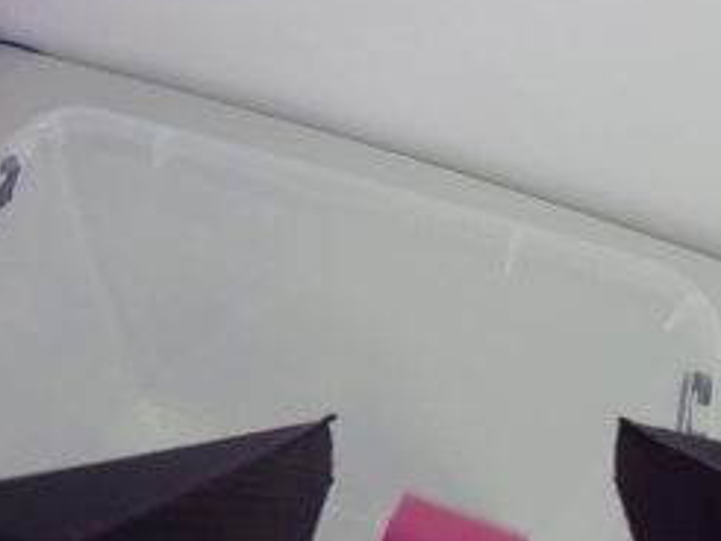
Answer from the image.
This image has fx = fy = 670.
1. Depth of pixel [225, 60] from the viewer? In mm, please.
Approx. 583 mm
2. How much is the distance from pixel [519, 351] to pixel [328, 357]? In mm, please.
Approx. 85 mm
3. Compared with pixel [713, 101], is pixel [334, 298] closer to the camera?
Yes
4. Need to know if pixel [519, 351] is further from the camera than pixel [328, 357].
No
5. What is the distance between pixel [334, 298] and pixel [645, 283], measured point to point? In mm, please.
Approx. 118 mm
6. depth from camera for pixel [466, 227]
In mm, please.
Approx. 216 mm
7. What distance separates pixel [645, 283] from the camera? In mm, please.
Approx. 198 mm
